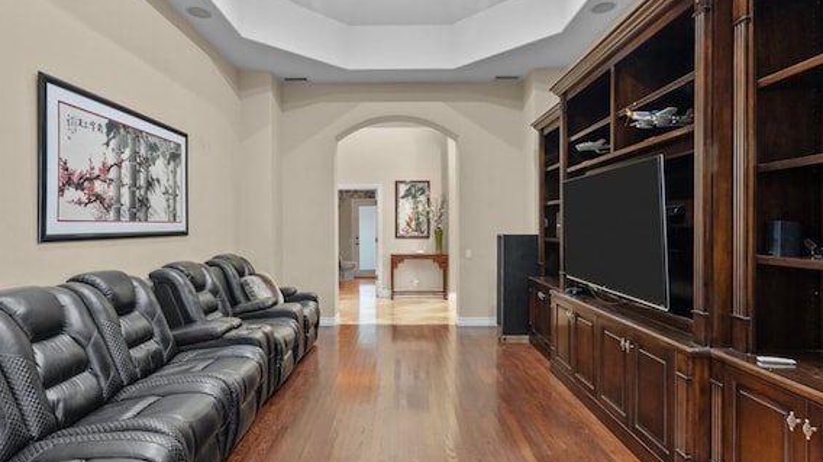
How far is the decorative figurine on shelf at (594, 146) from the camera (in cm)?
393.6
